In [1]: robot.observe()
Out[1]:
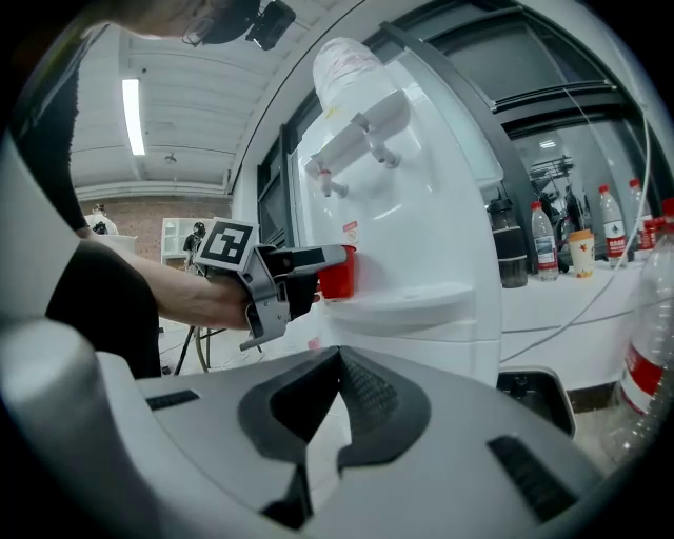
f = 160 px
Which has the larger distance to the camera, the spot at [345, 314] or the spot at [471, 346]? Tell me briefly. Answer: It would be the spot at [345, 314].
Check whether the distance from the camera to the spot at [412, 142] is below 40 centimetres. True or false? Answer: true
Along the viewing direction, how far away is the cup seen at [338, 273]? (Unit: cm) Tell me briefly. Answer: About 23.5 centimetres.
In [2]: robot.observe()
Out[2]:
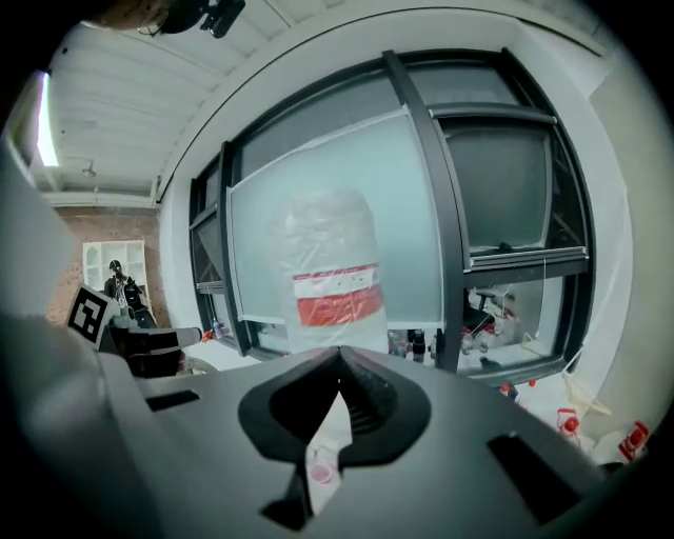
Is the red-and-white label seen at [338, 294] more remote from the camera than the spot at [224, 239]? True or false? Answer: false
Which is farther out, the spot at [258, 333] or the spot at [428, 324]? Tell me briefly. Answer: Probably the spot at [258, 333].
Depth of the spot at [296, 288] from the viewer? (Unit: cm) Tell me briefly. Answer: Maybe 28.9 centimetres.
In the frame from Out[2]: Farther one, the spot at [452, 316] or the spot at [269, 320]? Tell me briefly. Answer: The spot at [269, 320] lies farther out.
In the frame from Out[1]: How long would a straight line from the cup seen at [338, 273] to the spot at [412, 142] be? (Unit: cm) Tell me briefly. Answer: Looks like 22.6 centimetres.
